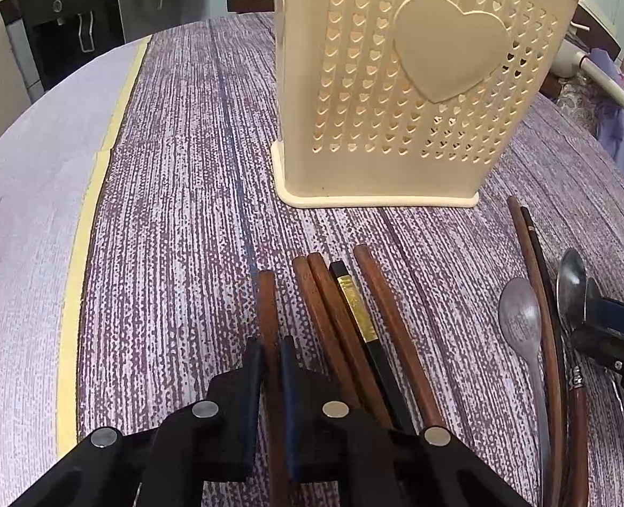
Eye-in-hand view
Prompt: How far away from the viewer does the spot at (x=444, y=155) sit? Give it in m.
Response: about 0.158 meters

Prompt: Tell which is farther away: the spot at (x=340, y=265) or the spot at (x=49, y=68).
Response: the spot at (x=49, y=68)

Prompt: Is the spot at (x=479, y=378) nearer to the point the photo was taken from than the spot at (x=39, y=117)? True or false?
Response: true

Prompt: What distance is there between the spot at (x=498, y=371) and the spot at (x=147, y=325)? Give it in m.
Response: about 0.162 meters

